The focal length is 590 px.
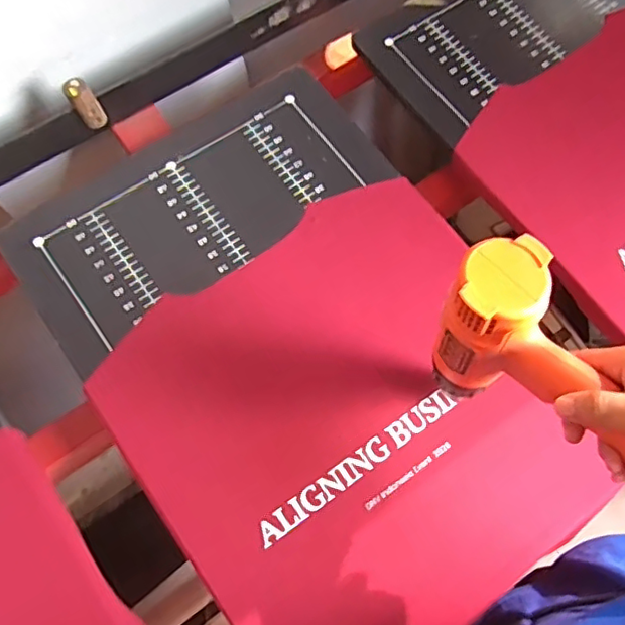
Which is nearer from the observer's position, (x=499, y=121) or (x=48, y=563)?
(x=48, y=563)

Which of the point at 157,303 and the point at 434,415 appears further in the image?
the point at 157,303

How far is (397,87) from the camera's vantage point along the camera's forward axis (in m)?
0.734

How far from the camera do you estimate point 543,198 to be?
65.4 cm

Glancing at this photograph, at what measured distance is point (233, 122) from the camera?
0.746m

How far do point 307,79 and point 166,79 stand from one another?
0.545 feet

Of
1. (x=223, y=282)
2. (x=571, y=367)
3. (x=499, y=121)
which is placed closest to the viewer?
(x=571, y=367)

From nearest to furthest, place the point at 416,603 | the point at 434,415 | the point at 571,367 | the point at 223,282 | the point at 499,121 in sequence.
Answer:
the point at 571,367 < the point at 416,603 < the point at 434,415 < the point at 223,282 < the point at 499,121

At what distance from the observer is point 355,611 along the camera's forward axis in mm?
512

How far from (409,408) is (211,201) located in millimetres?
322

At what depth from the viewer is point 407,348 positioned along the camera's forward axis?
586 millimetres

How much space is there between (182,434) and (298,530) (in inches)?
5.55

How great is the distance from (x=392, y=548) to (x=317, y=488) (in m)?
0.090

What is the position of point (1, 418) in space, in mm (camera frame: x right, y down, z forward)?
(-304, 108, 633)

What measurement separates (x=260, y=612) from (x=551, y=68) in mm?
706

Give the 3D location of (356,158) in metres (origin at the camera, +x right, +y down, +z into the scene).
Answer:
(0.055, -0.177, 0.691)

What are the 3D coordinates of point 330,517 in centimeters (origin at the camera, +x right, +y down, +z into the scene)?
(1.9, 19.2, 54.4)

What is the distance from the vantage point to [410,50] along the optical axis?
29.36 inches

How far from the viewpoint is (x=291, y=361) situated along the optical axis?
59.0 cm

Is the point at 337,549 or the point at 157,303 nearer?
the point at 337,549

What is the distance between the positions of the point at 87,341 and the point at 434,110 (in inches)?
18.67

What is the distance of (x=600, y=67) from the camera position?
2.394ft

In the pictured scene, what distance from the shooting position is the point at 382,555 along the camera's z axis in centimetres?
52.9
